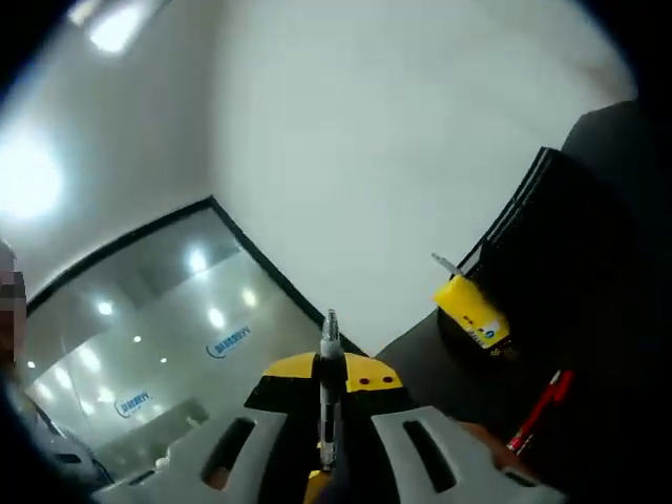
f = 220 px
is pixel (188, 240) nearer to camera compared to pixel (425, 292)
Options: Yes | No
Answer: No
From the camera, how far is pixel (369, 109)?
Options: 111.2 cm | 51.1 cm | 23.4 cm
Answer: 51.1 cm
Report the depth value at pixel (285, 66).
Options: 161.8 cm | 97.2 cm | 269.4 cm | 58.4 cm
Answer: 58.4 cm
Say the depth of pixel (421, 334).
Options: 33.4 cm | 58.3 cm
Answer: 58.3 cm
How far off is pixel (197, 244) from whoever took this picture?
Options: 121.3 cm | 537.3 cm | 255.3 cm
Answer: 121.3 cm
